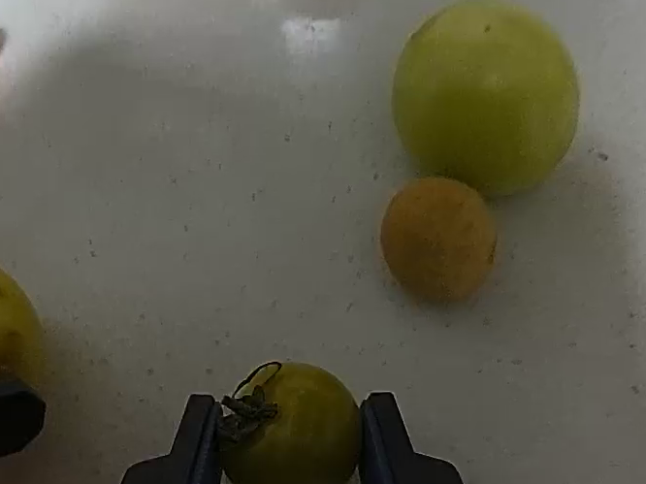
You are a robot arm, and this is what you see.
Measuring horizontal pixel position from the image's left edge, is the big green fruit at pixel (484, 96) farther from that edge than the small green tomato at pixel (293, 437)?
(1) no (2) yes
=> 2
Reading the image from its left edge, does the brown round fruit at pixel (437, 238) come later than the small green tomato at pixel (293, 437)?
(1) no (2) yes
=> 2
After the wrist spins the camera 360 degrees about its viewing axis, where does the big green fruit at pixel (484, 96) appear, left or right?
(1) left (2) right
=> 2
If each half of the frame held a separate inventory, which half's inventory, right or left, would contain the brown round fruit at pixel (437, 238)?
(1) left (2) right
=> 2
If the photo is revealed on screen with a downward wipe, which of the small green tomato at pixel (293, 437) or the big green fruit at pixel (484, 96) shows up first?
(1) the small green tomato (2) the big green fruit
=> 2
